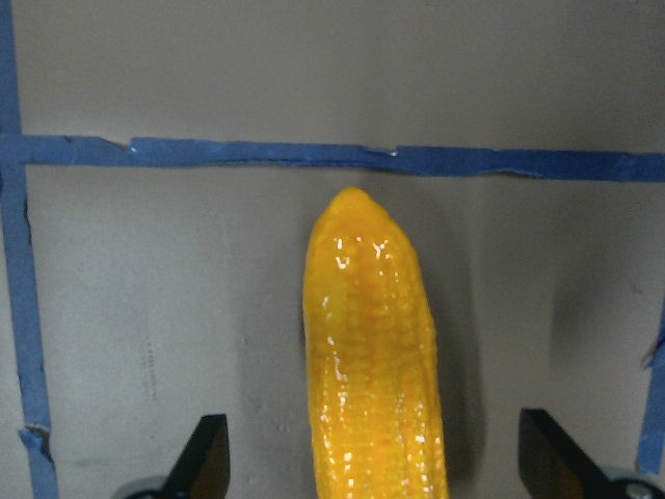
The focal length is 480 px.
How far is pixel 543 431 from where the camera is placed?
0.13 meters

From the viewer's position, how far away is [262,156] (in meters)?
0.16

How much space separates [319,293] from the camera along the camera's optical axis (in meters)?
0.14

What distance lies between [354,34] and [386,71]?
0.049 feet

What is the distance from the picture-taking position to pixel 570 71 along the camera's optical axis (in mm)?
154

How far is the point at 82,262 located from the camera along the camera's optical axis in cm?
16.5

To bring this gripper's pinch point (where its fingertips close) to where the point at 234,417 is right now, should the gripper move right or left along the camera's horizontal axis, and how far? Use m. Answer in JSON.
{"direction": "left", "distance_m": 0.050}

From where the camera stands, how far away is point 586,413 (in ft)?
0.59

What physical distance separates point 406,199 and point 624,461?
133 millimetres

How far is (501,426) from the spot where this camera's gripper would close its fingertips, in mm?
54

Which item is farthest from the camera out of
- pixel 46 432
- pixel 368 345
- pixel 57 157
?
pixel 46 432

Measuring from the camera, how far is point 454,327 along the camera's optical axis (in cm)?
17.1

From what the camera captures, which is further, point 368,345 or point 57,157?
point 57,157

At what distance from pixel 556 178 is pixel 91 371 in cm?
17.7

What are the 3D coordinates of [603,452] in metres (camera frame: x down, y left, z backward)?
(0.079, -0.101, -0.182)

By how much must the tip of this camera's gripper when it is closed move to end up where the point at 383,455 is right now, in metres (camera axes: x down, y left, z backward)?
(0.001, -0.002, 0.019)

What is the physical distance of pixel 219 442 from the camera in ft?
0.44

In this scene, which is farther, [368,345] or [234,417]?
[234,417]

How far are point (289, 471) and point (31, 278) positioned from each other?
11.7 cm

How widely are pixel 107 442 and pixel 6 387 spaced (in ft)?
0.14

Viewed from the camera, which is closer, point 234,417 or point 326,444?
point 326,444

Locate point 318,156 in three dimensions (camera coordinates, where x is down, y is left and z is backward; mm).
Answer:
(-30, 7, -158)

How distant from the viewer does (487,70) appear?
0.15 metres

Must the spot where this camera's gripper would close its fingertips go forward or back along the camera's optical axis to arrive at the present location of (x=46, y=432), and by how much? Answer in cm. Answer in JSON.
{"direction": "forward", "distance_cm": 1.9}

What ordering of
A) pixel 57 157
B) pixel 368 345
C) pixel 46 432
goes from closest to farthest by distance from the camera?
pixel 368 345 → pixel 57 157 → pixel 46 432

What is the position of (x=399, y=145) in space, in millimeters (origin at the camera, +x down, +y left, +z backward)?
(-33, -20, -158)

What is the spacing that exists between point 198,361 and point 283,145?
0.08m
